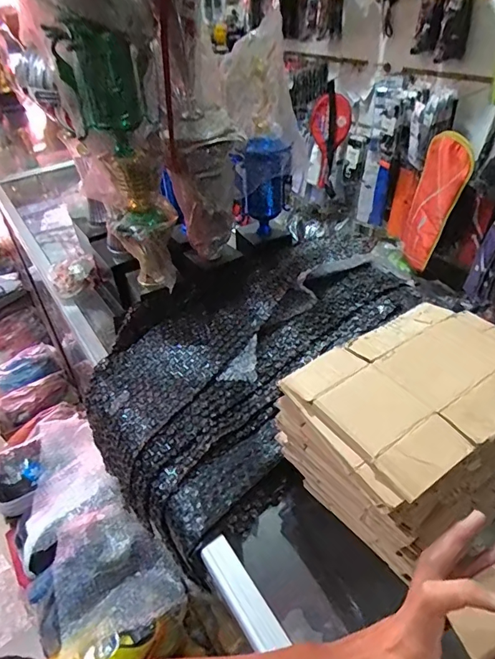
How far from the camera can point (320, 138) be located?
231.8 cm

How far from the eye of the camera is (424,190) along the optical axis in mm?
1901

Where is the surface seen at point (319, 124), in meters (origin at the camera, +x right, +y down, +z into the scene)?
(0.371, -1.059, 2.309)

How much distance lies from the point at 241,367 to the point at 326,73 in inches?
91.54

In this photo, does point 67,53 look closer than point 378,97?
Yes

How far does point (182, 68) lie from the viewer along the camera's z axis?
21.62 inches

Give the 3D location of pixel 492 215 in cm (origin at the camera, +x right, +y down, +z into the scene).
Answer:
(96.4, -44.7, 176.0)

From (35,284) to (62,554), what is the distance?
1568 millimetres

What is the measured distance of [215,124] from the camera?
62.2cm

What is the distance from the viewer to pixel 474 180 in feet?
5.594

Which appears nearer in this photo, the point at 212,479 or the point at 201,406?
the point at 212,479

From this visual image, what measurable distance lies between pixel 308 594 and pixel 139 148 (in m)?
0.620

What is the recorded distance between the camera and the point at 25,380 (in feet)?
6.426

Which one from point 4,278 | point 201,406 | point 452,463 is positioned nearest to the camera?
point 452,463

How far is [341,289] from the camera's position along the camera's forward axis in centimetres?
67.0

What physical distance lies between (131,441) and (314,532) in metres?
0.261

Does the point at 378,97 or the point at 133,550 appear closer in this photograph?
the point at 133,550

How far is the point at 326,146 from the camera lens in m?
2.311

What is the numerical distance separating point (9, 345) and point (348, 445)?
7.941 ft

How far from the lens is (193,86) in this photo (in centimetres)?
57.6

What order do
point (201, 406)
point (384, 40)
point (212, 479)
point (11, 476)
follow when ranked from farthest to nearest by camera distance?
1. point (384, 40)
2. point (11, 476)
3. point (201, 406)
4. point (212, 479)

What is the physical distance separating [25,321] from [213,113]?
6.426 feet

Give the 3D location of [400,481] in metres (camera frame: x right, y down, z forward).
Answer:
(0.120, 0.119, 0.351)
